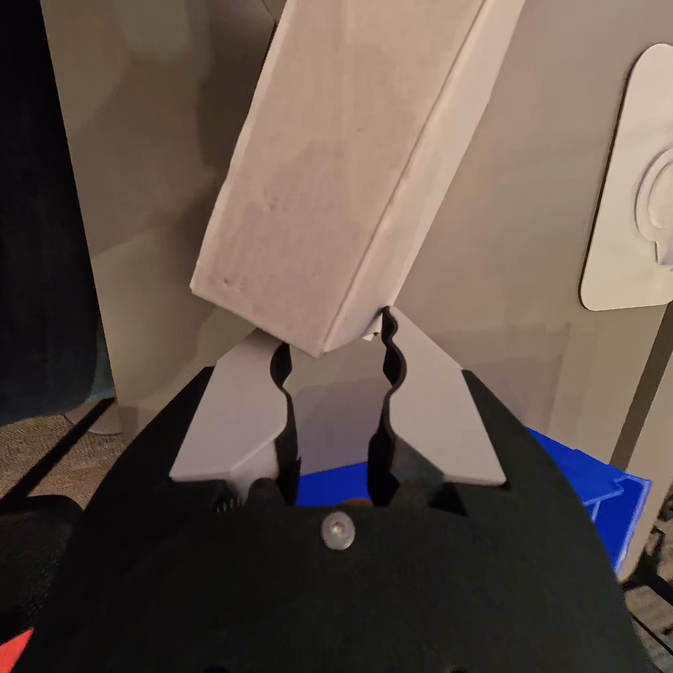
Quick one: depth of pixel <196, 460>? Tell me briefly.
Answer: The estimated depth of pixel <196, 460> from the camera is 6.5 cm.
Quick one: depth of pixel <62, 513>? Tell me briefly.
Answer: The estimated depth of pixel <62, 513> from the camera is 14.5 cm.
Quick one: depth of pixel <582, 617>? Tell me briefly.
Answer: The estimated depth of pixel <582, 617> from the camera is 4.3 cm.
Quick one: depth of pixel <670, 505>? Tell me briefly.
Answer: The estimated depth of pixel <670, 505> from the camera is 208.3 cm.
